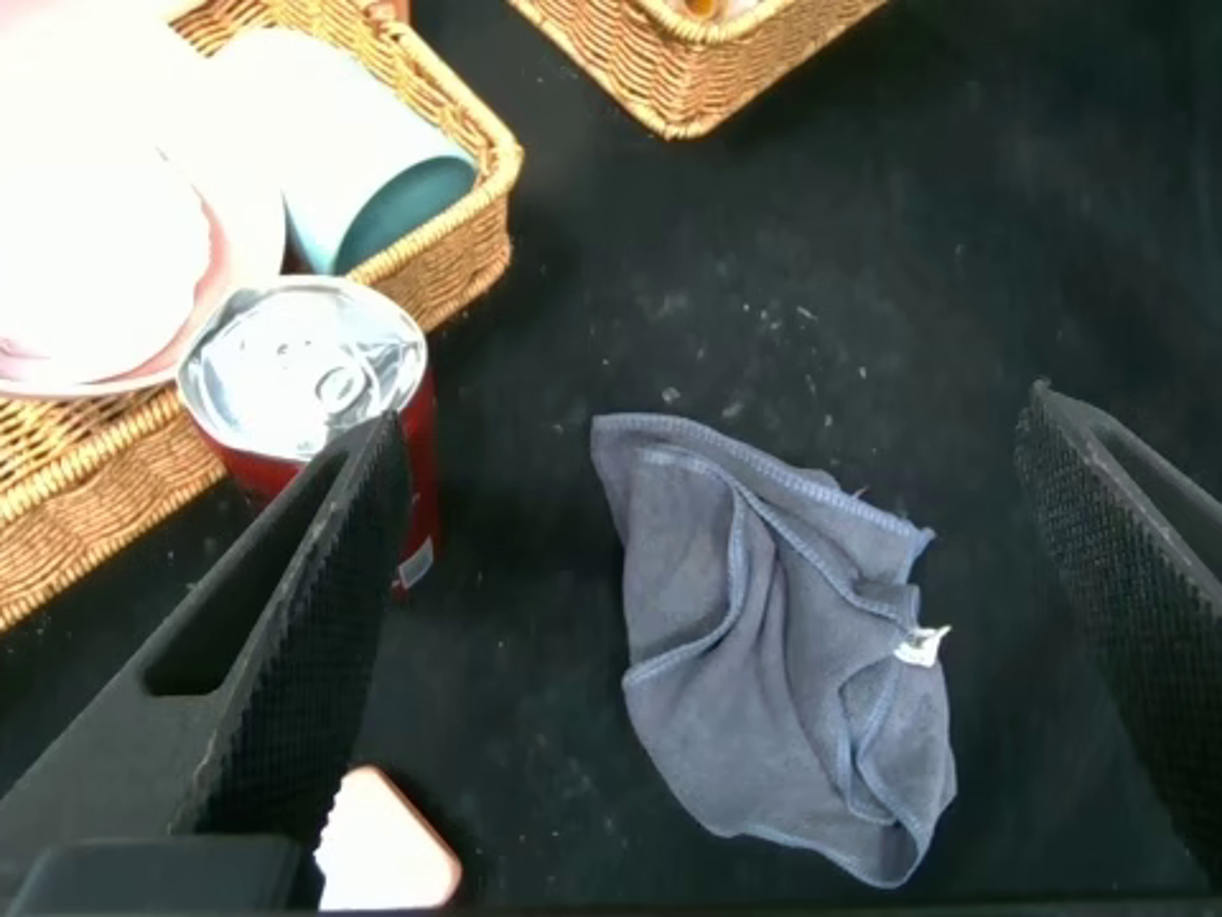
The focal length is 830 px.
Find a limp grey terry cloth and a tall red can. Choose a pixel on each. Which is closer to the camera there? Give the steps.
Limp grey terry cloth: at (782, 683), depth ≈ 30.7 cm
Tall red can: at (309, 355), depth ≈ 20.2 cm
Comparison: 20.2 < 30.7
Closer: tall red can
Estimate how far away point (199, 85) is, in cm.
30.0
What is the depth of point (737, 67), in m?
0.416
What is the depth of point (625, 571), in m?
0.328
